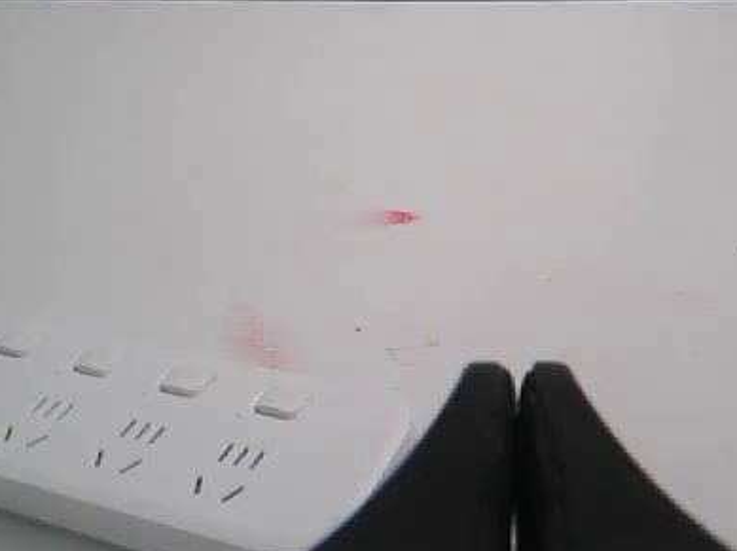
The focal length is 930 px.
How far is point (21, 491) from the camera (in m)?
0.322
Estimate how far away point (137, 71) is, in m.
0.670
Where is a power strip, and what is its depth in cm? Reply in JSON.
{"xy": [127, 455], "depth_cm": 32.1}
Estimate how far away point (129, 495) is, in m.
0.307
